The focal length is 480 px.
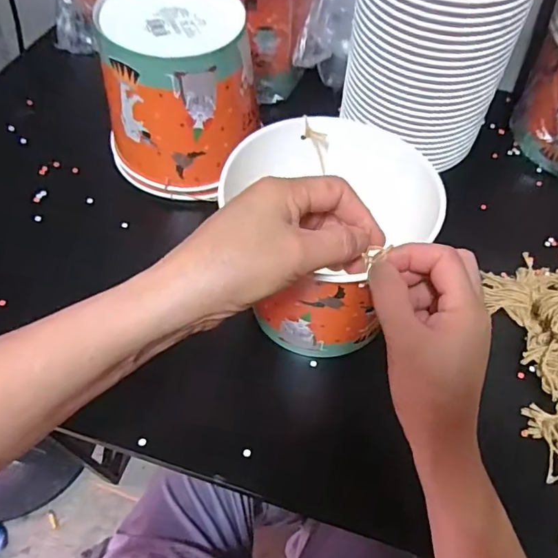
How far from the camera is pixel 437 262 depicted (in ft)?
0.924

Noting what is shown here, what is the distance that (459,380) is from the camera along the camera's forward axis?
0.253 metres

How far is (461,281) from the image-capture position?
0.271 metres

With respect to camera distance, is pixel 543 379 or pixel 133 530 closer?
pixel 543 379

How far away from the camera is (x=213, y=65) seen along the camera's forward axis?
44.5 cm

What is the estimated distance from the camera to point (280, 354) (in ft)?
1.662

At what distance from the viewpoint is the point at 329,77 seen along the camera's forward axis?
0.638 m

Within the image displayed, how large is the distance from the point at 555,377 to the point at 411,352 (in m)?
0.212

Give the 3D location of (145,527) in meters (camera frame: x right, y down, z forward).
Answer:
(-0.154, 0.297, 0.552)

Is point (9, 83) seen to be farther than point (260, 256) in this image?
Yes

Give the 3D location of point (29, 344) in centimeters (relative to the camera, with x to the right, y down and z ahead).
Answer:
(-12.2, 3.5, 24.7)

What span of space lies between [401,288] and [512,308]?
232mm

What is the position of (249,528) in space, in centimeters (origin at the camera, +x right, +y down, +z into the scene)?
(-3.5, 31.9, 58.3)

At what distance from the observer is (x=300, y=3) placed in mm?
560

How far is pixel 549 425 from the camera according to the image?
0.371m

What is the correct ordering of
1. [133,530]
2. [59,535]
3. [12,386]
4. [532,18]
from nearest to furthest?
[12,386] < [133,530] < [532,18] < [59,535]

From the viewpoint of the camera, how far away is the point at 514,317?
1.465ft

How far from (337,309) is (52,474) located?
3.421 ft

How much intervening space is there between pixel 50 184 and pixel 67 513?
862 millimetres

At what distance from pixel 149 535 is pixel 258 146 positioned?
446 millimetres

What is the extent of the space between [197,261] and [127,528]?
18.18 inches

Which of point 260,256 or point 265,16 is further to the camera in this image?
point 265,16

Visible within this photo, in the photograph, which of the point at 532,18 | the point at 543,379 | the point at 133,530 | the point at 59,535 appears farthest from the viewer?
the point at 59,535
